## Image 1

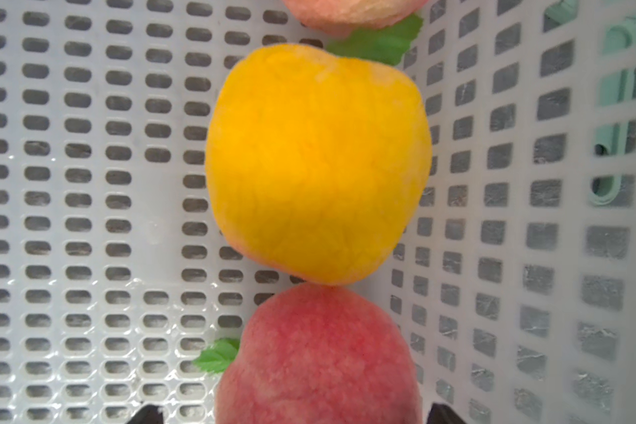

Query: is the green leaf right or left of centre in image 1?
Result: left
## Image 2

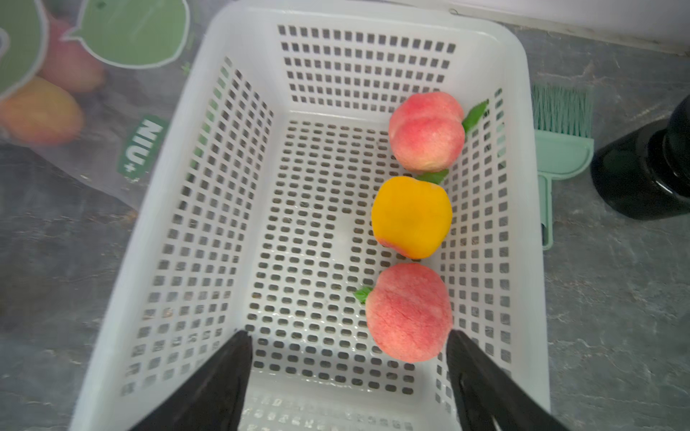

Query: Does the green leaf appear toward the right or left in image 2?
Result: right
